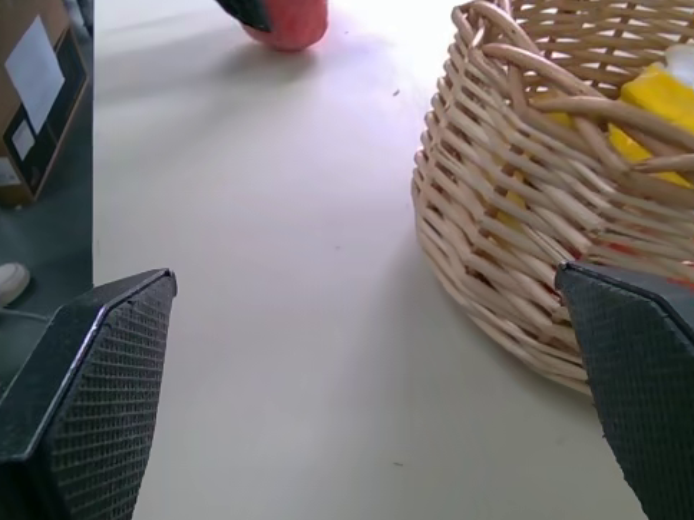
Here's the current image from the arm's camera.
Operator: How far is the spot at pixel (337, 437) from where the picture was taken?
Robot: 7.7 inches
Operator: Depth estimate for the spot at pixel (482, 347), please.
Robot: 8.7 inches
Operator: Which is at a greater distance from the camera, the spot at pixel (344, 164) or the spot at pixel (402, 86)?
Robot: the spot at pixel (402, 86)
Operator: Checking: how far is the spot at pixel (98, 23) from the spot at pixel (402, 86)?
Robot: 10.0 inches
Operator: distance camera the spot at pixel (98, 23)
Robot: 17.1 inches
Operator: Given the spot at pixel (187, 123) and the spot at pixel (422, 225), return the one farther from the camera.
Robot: the spot at pixel (187, 123)
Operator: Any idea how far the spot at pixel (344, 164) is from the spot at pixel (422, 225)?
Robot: 3.3 inches
